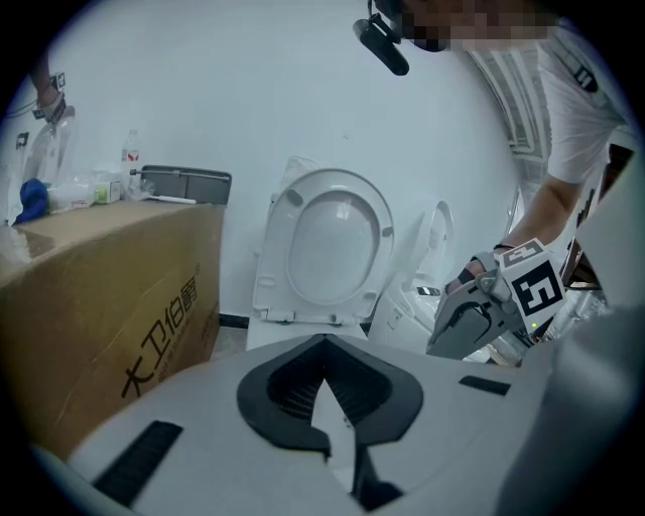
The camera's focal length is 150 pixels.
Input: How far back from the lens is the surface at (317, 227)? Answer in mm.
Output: 362
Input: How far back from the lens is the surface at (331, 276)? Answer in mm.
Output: 405
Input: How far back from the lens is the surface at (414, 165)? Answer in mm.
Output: 678
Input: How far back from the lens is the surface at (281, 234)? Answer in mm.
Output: 325
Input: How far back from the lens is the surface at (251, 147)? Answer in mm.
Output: 467
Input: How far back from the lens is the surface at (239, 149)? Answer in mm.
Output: 456
